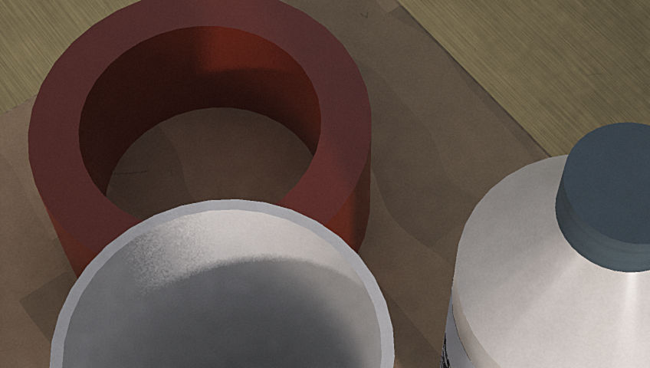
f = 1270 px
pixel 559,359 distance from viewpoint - 29 centimetres
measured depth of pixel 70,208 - 38 centimetres
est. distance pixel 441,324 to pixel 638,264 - 15 centimetres
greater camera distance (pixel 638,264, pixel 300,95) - pixel 300,95
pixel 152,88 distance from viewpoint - 44 centimetres
